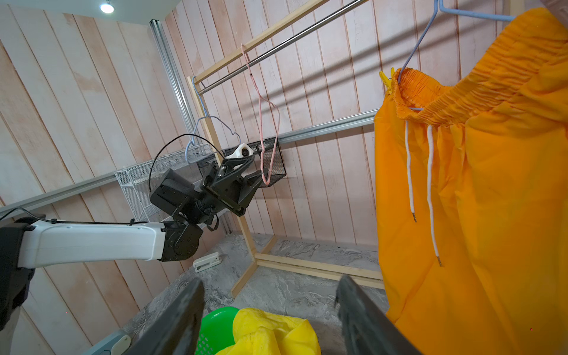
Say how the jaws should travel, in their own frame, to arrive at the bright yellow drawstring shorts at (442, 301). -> 28.7 centimeters right, 24.1 centimeters down, 15.2 centimeters forward.
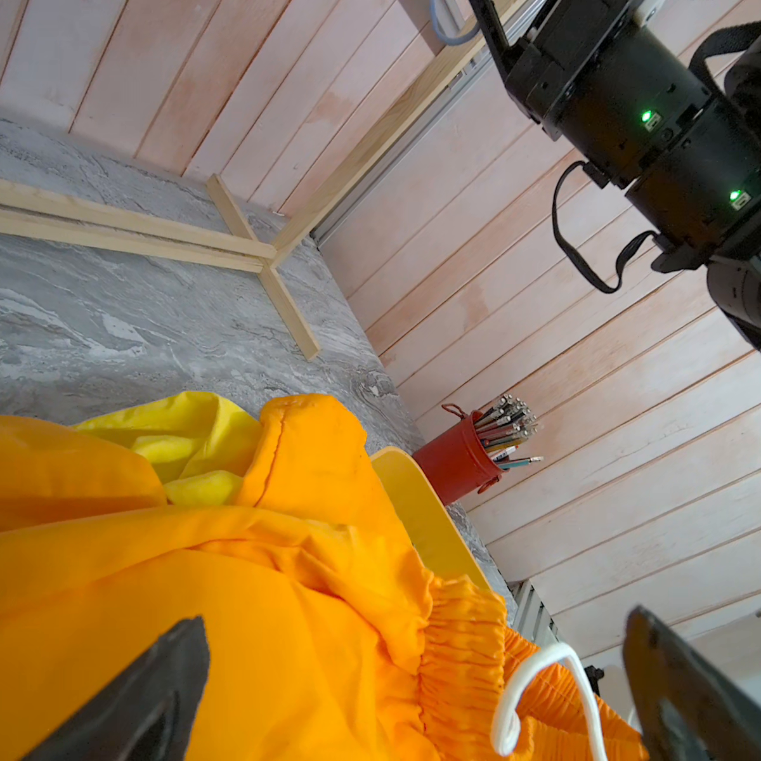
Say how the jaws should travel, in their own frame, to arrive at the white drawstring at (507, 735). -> 3.5 centimeters right, 9.0 centimeters down, 2.4 centimeters forward.
